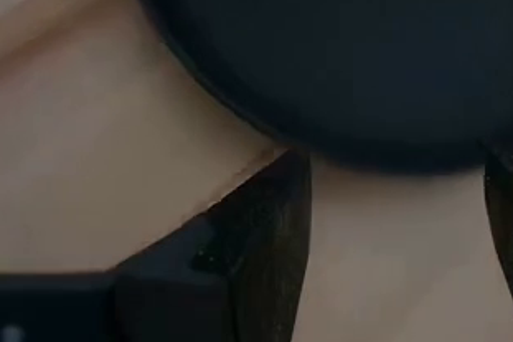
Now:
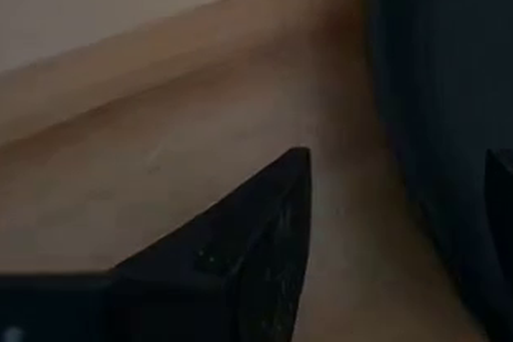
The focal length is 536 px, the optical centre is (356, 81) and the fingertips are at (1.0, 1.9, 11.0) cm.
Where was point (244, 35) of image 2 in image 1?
[71, 5]
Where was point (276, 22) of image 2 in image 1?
out of view
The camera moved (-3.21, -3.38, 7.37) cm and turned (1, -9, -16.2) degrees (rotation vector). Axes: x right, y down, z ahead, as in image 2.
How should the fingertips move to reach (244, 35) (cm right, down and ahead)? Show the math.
Same point in image 1: (71, 5)
Lens distortion: small
Without the rotation = (71, 5) rotated by (-1, 9, 16.2) degrees = (199, -41)
Shift in y = -41 - 35 = -76 px
Pixels from centre = -41 - 81 = -122 px
Depth = (focal length · move down - pixels from centre · move ahead) / shift = (536 · (-3.38) - (-122) · 7.37) / (-76) = (-1811.68 - (-899.14)) / (-76) = -912.54 / (-76) = 12.0 cm
Right of the camera = (x - centre x) · depth / focal length = (244 - 356) · 12.0 / 536 = -2.5 cm
Down from the camera = (y - centre y) · depth / focal length = (35 - 81) · 12.0 / 536 = -1.0 cm
From the fingertips = (right, down, depth) - fingertips = (-2.5, -1.0, 12.0) - (1.0, 1.9, 11.0) = (-3.5, -2.9, 1.0) cm
Between the fingers? no
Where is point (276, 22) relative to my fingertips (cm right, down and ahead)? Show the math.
Same point in image 1: out of view, so can't triangulate
Estimated depth ≈ 12.1 cm
Right of the camera = (x - centre x) · depth / focal length = (276 - 356) · 12.1 / 536 = -1.8 cm
Down from the camera = (y - centre y) · depth / focal length = (22 - 81) · 12.1 / 536 = -1.3 cm
From the fingertips = (right, down, depth) - fingertips = (-1.8, -1.3, 12.1) - (1.0, 1.9, 11.0) = (-2.8, -3.2, 1.1) cm
Between the fingers? no
